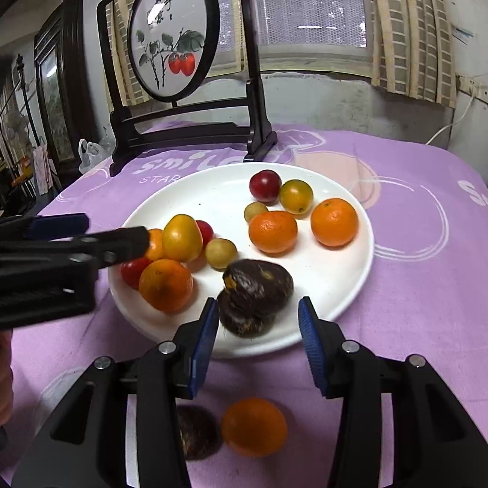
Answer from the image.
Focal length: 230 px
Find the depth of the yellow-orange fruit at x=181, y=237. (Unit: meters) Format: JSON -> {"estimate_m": 0.180}
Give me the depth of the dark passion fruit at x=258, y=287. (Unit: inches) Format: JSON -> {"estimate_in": 5.2}
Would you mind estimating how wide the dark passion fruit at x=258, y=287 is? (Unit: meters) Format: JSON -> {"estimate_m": 0.042}
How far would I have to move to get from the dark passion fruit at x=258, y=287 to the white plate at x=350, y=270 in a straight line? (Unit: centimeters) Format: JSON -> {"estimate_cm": 8.6}
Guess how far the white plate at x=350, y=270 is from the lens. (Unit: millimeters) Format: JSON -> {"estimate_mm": 177}
